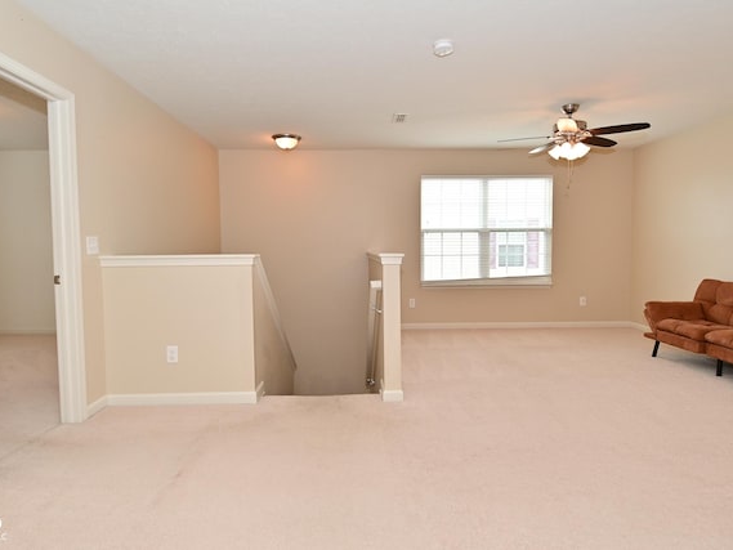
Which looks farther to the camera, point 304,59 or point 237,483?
point 304,59

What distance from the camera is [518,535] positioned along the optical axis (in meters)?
1.85

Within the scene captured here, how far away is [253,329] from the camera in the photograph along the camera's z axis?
3436mm

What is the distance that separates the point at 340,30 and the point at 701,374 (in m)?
4.02

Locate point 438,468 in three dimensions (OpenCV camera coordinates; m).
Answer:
(0.37, 0.98, 2.40)

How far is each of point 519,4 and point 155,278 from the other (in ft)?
9.49

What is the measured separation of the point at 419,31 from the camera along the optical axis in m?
2.89

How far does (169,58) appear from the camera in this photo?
3.25 m

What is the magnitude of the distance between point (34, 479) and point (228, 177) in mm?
4700

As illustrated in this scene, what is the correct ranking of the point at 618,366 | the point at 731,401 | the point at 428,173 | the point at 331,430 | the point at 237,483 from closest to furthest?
the point at 237,483, the point at 331,430, the point at 731,401, the point at 618,366, the point at 428,173

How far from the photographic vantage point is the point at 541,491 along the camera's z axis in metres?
2.17

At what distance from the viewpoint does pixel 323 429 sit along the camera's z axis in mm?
2916

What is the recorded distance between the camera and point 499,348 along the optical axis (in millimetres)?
5260

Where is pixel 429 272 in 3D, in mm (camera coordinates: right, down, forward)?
(860, -35, 6451)

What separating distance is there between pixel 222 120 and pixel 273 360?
2497mm

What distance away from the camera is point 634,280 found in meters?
6.51

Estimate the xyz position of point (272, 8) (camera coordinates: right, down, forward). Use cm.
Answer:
(-52, -146, 259)

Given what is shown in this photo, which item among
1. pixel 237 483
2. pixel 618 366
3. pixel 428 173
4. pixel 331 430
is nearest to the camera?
pixel 237 483

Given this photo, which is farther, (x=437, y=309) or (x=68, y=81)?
(x=437, y=309)

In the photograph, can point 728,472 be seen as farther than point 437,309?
No

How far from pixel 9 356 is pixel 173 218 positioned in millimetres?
2263

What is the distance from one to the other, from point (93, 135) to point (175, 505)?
2.51m

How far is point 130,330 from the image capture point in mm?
3381
